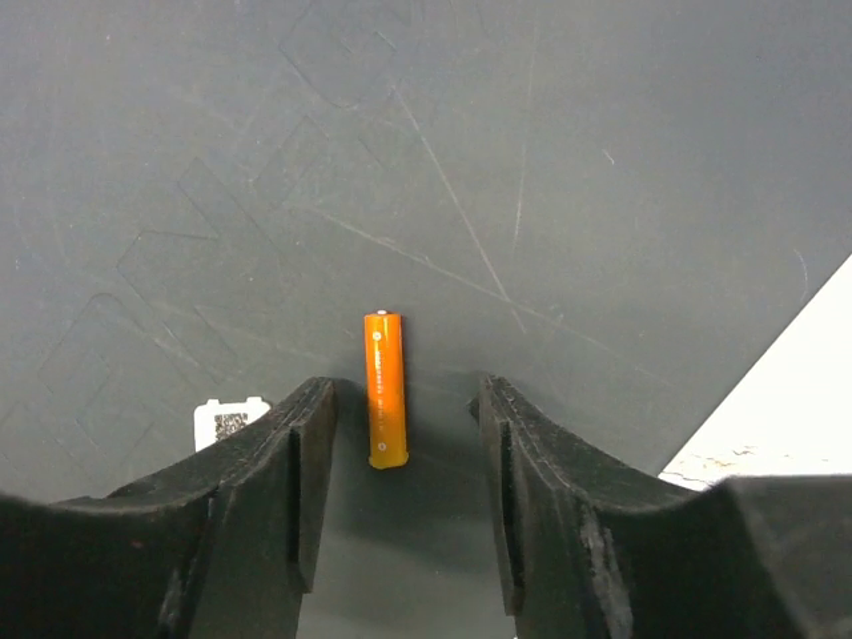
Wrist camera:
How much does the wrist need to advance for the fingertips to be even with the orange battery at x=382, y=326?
1.3 cm
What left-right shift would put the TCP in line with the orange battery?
0.7 cm to the left
